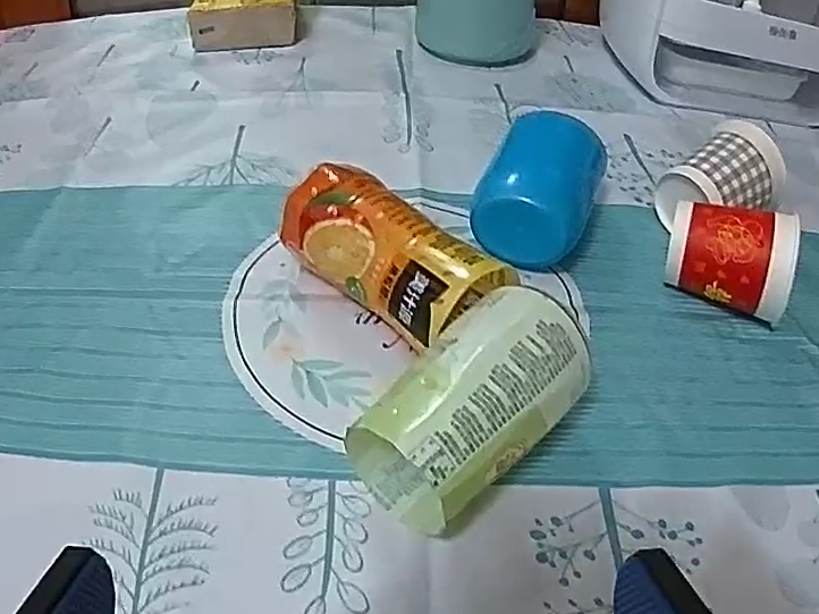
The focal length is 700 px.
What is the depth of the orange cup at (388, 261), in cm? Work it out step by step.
Real size ≈ 5.5 cm
Opposite edges: (361, 303), (421, 212)
Apparent size = √((421 − 361)² + (303 − 212)²) = 109 px
Distance from the camera = focal length × real size ÷ apparent size = 700 × 5.5 ÷ 109 = 35.3 cm
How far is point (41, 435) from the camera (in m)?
0.32
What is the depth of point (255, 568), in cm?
28.3
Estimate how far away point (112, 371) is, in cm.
35.2
